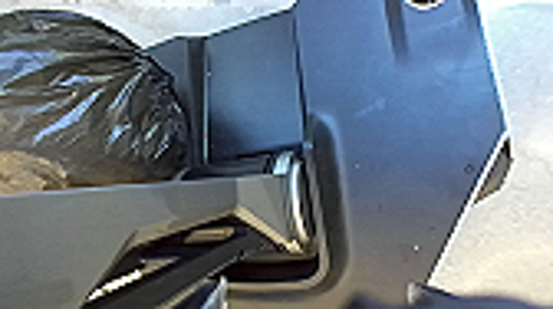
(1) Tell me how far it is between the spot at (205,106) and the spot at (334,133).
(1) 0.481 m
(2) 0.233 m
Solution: (2)
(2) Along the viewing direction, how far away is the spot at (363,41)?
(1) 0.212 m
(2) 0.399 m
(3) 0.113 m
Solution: (2)
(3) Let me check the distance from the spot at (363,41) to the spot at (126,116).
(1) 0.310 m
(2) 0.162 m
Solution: (1)
